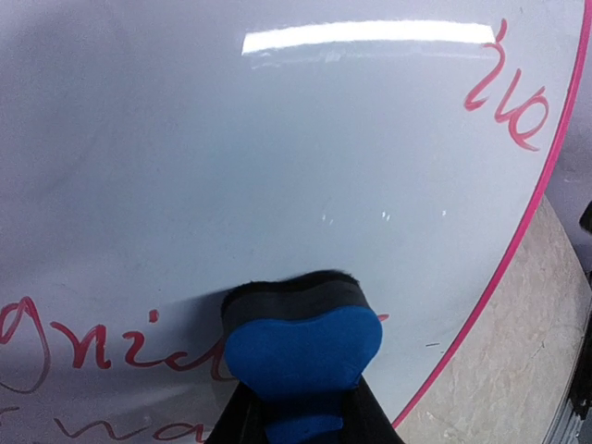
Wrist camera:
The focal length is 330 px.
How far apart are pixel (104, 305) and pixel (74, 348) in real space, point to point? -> Roughly 0.9in.
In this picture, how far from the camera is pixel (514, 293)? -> Roughly 12.2in.
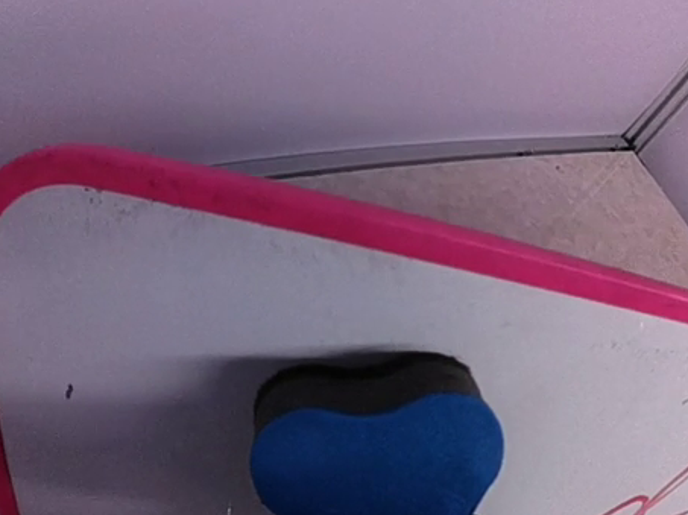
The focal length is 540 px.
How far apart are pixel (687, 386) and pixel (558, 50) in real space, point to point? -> Roughly 18.5in.
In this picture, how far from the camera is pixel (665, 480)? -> Roughly 4.4in.
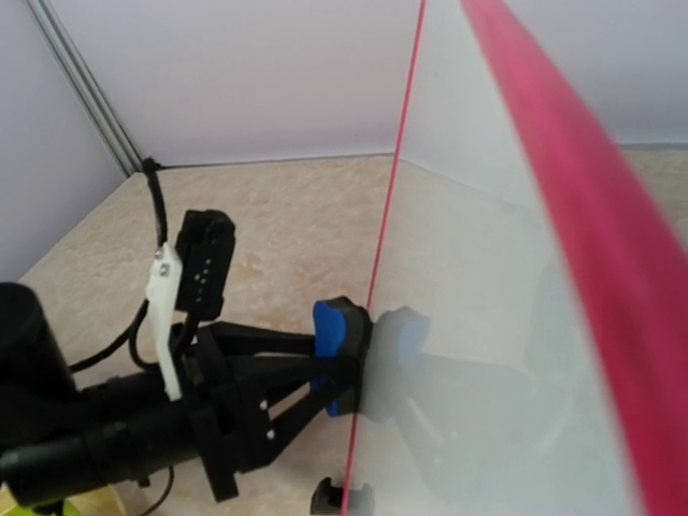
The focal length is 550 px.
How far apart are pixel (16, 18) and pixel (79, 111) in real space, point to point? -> Roughly 7.9in.
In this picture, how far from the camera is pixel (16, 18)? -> Roughly 31.8in.
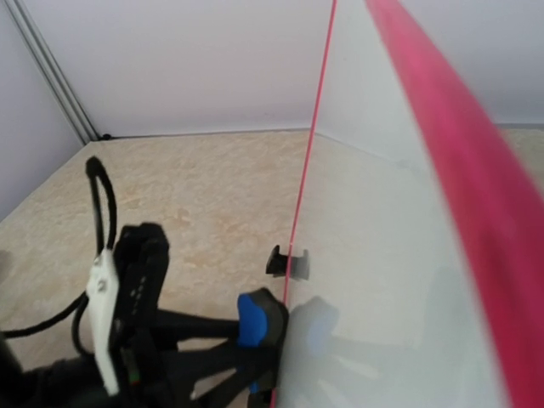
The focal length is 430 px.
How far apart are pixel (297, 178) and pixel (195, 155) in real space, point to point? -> Roughly 7.8in.
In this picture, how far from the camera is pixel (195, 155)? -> Roughly 25.8in.
